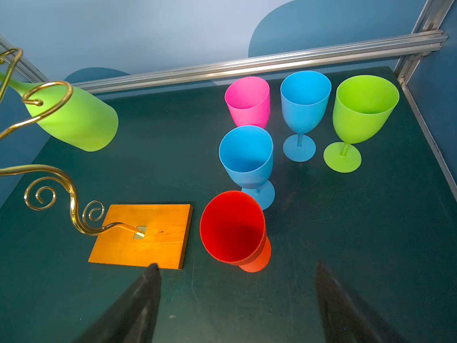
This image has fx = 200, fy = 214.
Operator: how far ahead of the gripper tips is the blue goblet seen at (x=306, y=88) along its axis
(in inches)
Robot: About 13.0 inches
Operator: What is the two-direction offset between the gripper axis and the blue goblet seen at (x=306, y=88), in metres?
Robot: Right 0.143 metres; up 0.034 metres
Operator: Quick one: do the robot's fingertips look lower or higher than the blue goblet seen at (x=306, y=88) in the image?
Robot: Lower
